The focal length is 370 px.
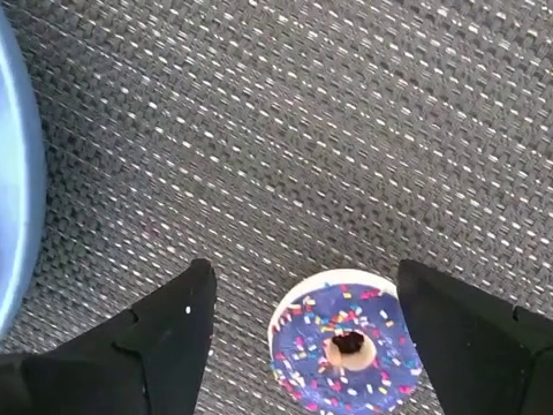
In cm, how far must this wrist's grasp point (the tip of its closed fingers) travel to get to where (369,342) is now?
2.8

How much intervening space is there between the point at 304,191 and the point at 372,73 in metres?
0.042

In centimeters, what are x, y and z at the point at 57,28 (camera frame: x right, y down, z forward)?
(-7.2, -5.9, 12.2)

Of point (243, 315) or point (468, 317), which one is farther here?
point (243, 315)

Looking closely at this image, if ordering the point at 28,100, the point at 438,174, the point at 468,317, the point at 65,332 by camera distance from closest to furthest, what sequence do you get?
the point at 468,317, the point at 28,100, the point at 438,174, the point at 65,332

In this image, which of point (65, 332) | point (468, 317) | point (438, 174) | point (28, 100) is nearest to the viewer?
point (468, 317)

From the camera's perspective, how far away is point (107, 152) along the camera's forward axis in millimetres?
128

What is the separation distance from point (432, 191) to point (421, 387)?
7.1 cm

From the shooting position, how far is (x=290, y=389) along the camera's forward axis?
11.6 centimetres

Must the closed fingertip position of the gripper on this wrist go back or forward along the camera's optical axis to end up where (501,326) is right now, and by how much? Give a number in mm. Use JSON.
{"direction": "back", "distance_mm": 42}

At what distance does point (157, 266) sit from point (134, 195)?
0.027m

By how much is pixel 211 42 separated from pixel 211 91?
0.049 ft

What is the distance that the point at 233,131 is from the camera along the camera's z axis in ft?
0.405

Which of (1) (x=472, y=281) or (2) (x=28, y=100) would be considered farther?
(1) (x=472, y=281)

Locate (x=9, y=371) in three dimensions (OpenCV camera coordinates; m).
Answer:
(-0.025, 0.016, 0.035)

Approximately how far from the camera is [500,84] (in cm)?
11.3

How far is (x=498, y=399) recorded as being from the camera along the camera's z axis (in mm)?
67

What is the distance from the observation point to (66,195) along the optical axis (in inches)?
5.23

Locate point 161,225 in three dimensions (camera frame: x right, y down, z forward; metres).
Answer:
(-0.040, 0.006, 0.132)

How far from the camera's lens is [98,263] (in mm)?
136

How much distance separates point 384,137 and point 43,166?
103 millimetres

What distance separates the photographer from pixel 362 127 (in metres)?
0.119

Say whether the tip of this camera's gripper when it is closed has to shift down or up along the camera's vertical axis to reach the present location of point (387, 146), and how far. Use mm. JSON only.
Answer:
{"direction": "up", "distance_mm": 39}

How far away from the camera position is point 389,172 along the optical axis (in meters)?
0.121

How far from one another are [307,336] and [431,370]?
0.118ft

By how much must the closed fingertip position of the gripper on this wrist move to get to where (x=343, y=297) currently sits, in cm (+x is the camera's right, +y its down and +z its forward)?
(1.0, 0.6, 0.0)

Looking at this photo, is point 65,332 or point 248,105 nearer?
point 248,105
